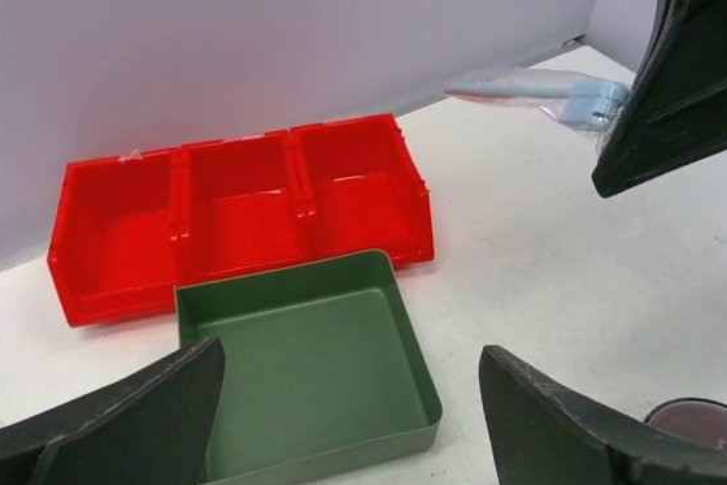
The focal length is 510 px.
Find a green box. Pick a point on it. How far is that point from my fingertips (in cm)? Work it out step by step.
Where the fingertips would meet: at (348, 354), depth ≈ 14.9 cm
Green box: at (330, 393), depth ≈ 46.1 cm
Ahead = object depth - fingertip depth = 46.1 - 14.9 = 31.2 cm
Right of the fingertips ≈ -2.7 cm
Down from the fingertips ≈ 7.1 cm
Straight-line distance = √(ahead² + right² + down²) = √(31.2² + (-2.7)² + 7.1²) = 32.1 cm
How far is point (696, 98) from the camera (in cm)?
21.0
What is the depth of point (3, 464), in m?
0.06
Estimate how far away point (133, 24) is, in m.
0.50
